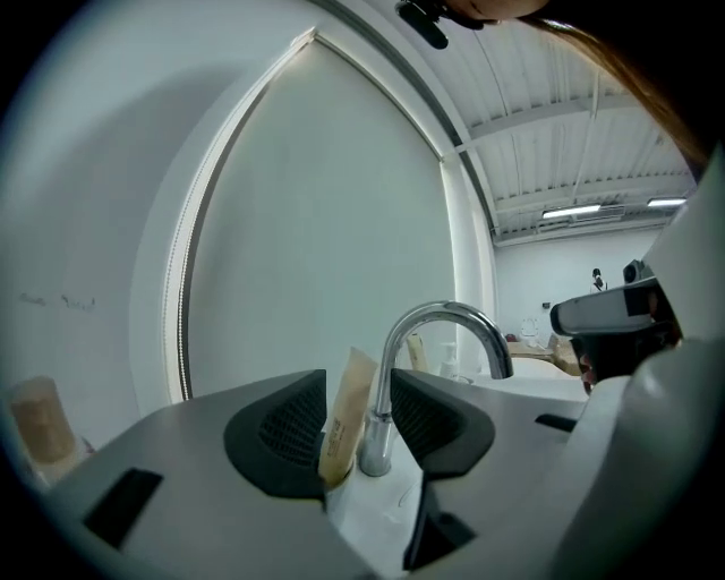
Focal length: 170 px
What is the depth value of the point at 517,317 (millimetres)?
3368 mm
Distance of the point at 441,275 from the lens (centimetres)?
106.3 cm
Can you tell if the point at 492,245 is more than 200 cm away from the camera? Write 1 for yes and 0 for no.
1
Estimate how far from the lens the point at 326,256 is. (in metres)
0.430 m
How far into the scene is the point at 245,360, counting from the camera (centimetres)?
27.0 cm
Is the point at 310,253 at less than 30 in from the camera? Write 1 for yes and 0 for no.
1
